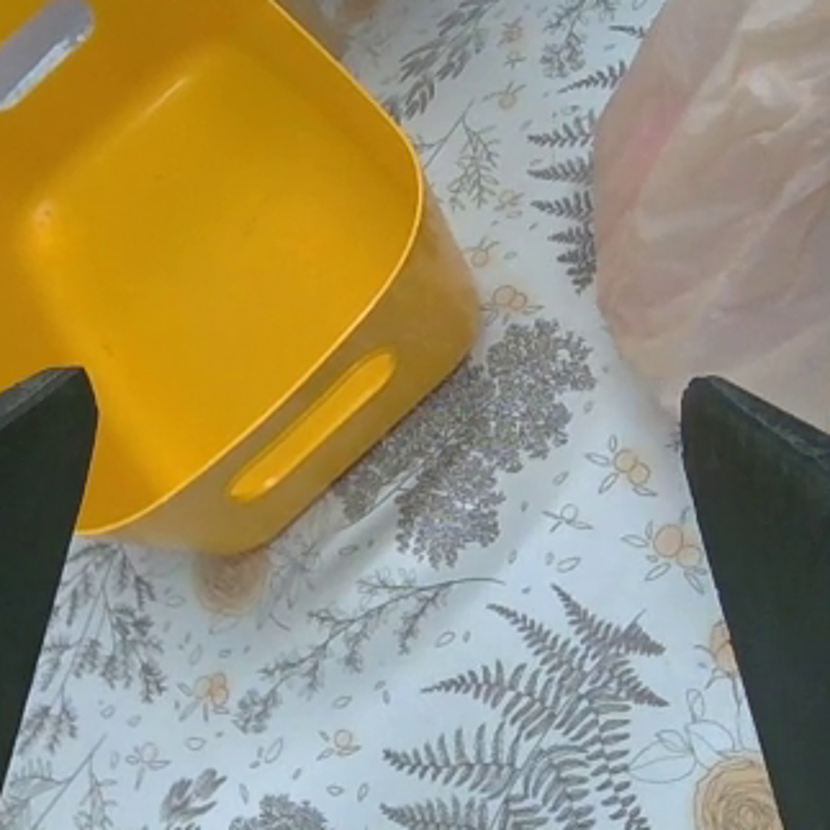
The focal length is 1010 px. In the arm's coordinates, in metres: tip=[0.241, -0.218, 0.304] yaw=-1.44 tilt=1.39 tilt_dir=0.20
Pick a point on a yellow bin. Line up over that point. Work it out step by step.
Yellow bin: at (199, 222)
Going straight down, the gripper lands at: (647, 657)
Gap right in the image: about -0.214 m
Gap up in the image: about 0.233 m
Image right, in the arm's axes = (cos(yaw), sin(yaw)) = (cos(-1.44), sin(-1.44)) = (0.130, -0.991)
Image up, in the arm's axes = (-sin(yaw), cos(yaw)) = (0.991, 0.130)
Move = gap right * image right + gap up * image up = -0.214 * (0.130, -0.991) + 0.233 * (0.991, 0.130) = (0.203, 0.242) m
Goal = tip + move = (0.241, -0.218) + (0.203, 0.242) = (0.444, 0.024) m
Length of the move = sqrt(0.203^2 + 0.242^2) = 0.316 m
Already lined up (within 0.02 m)? 0.316 >= 0.02, so no
